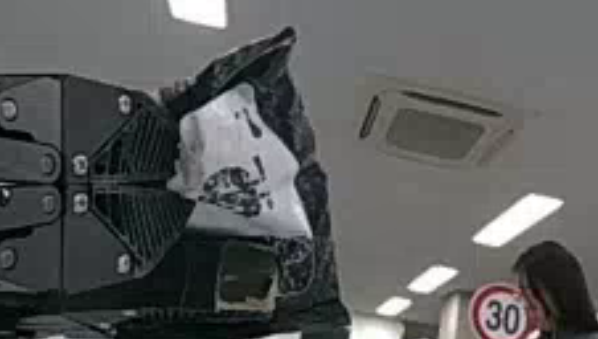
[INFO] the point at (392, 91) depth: 3.3 metres
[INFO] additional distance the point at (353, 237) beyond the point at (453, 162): 1.7 metres
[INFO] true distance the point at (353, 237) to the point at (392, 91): 2.5 metres
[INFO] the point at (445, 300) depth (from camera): 7.0 metres
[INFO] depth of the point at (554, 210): 4.1 metres
